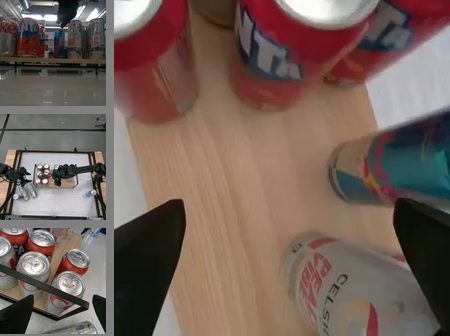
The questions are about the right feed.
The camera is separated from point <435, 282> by 3.6 in.
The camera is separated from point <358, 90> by 10.1 in.
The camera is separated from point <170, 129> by 8.7 in.
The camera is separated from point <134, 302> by 2.7 in.
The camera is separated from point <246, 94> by 8.3 in.
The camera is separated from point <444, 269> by 3.5 in.
